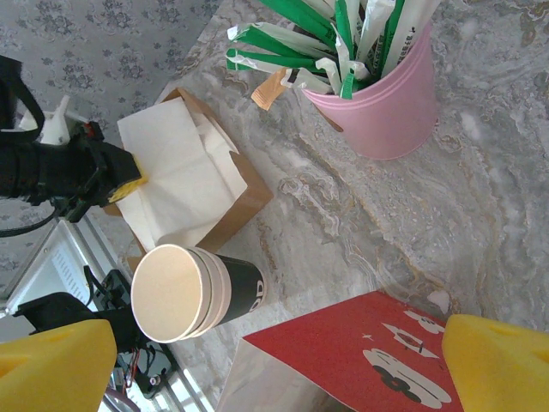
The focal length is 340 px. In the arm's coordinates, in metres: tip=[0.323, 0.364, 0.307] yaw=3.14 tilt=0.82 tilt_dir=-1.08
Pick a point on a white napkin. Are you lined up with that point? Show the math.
White napkin: pixel (182, 152)
Spot straight below the gripper: (401, 304)
Error right in the image ~ -0.261 m
Error up in the image ~ 0.204 m
Image right, in the arm's axes = (cos(yaw), sin(yaw)) = (cos(3.14), sin(3.14)) = (-1.000, 0.002)
Image up, in the arm's axes = (-sin(yaw), cos(yaw)) = (-0.002, -1.000)
Move = error right * image right + error up * image up = -0.261 * (-1.000, 0.002) + 0.204 * (-0.002, -1.000) = (0.261, -0.205) m
Target = tip + move = (0.323, 0.364) + (0.261, -0.205) = (0.584, 0.159) m
Distance to move = sqrt(0.261**2 + (-0.205)**2) = 0.332 m
Lined up (within 0.02 m)? 0.332 >= 0.02, so no
